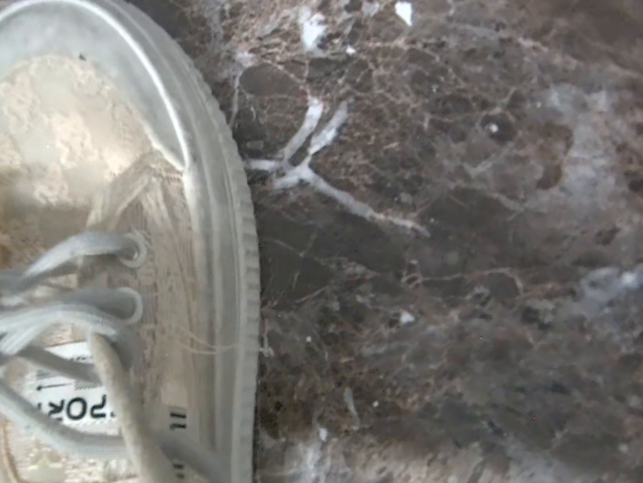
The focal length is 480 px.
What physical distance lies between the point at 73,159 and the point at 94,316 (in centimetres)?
5.8

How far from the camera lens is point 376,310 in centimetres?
16.8

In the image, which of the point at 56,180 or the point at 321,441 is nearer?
the point at 56,180

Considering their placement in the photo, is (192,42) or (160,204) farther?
(192,42)

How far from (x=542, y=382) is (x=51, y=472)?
14.6 centimetres

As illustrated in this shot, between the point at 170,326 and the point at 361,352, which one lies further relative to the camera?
the point at 361,352

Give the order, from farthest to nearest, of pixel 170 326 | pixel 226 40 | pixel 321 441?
1. pixel 226 40
2. pixel 321 441
3. pixel 170 326

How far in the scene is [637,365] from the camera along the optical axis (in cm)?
16.4

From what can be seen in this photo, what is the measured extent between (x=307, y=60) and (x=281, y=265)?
69 mm

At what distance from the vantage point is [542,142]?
0.17 metres

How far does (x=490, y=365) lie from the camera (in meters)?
0.16

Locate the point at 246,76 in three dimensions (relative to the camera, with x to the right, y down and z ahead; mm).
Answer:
(-29, -57, 181)

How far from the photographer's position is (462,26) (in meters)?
0.18

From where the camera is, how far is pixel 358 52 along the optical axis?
18.0cm

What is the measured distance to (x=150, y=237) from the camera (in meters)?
0.13

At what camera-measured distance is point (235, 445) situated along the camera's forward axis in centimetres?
11.8

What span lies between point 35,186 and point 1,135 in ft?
0.06

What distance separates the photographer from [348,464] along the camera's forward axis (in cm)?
16.0

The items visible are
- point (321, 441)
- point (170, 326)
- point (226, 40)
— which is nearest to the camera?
point (170, 326)

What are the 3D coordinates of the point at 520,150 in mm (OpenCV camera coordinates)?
(58, -25, 174)

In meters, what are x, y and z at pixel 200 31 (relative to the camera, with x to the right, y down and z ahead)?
(-0.047, -0.075, 0.184)

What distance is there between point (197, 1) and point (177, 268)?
4.41 inches

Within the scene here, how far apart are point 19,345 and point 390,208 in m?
0.12
